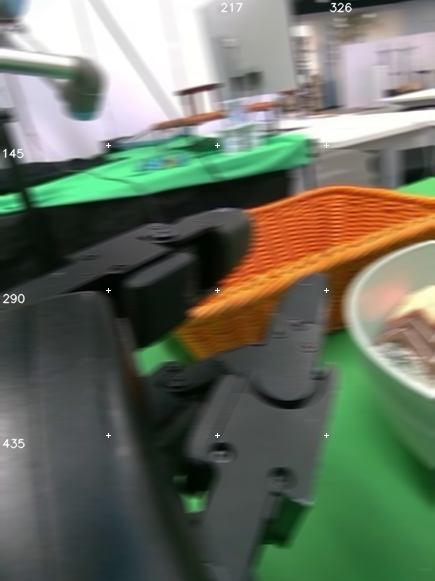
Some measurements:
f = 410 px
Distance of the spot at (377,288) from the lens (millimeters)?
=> 253 mm
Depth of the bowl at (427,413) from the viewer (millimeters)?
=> 159 mm
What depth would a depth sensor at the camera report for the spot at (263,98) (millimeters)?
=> 1412 mm
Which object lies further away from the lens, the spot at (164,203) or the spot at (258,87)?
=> the spot at (258,87)
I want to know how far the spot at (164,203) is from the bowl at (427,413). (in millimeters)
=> 777 mm
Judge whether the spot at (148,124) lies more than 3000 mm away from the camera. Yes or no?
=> no
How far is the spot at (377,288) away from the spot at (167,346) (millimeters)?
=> 201 mm
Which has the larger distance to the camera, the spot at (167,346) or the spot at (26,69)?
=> the spot at (26,69)
